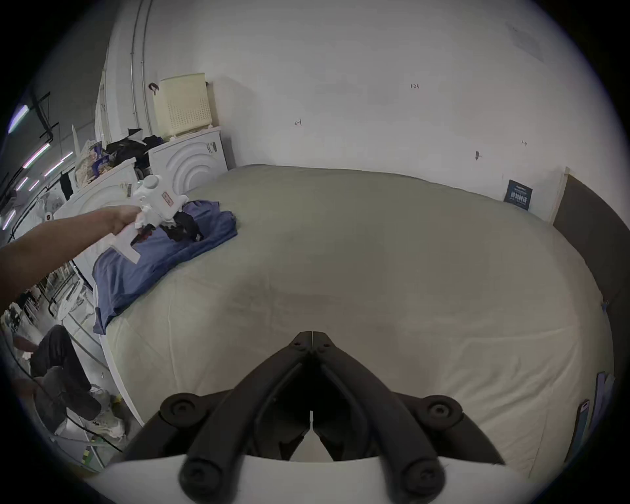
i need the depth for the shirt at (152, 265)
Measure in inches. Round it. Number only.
15

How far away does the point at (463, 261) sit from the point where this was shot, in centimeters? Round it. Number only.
32

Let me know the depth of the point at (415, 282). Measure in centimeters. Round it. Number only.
30

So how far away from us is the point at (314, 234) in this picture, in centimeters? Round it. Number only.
44

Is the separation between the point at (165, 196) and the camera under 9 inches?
no

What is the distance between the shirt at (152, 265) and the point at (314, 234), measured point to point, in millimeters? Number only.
440

